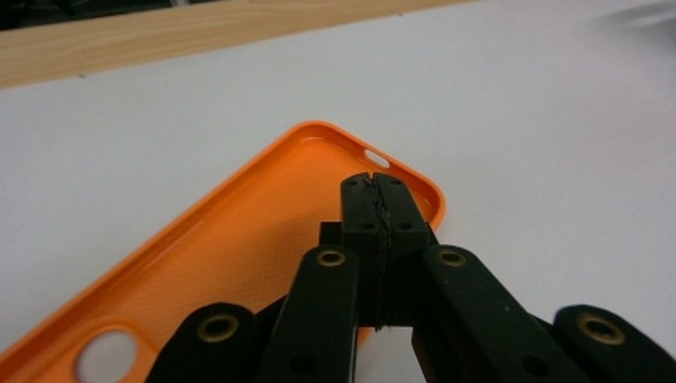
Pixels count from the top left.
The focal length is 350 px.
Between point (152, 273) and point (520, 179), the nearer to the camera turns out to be point (152, 273).
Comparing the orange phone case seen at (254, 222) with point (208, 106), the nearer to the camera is the orange phone case seen at (254, 222).
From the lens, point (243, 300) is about 115mm away.
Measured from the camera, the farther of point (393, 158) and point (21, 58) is point (21, 58).
